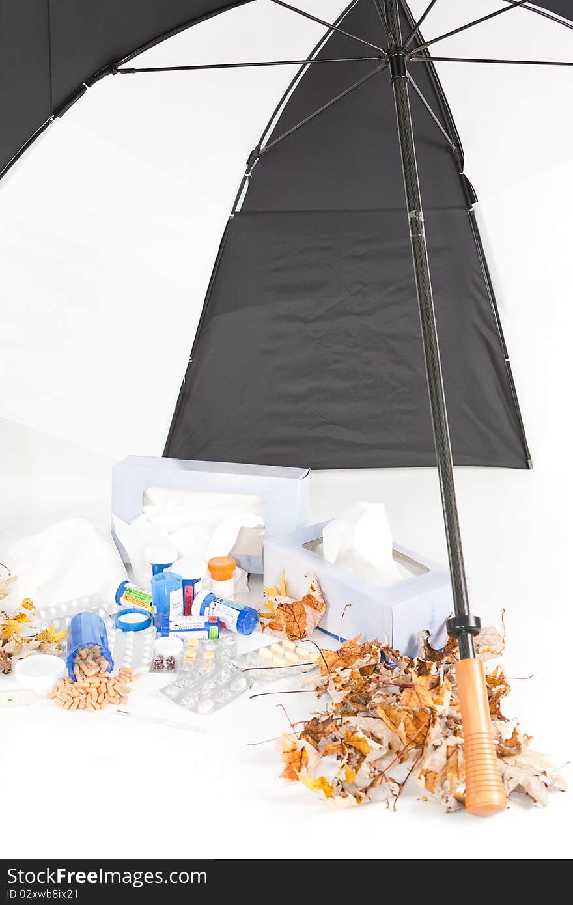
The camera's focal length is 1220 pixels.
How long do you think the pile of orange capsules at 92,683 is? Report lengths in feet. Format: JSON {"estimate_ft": 0.3}
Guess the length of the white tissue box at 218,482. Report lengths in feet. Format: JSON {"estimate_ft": 0.8}
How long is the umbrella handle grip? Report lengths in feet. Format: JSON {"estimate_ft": 0.5}
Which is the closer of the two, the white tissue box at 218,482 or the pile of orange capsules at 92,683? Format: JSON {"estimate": "pile of orange capsules"}
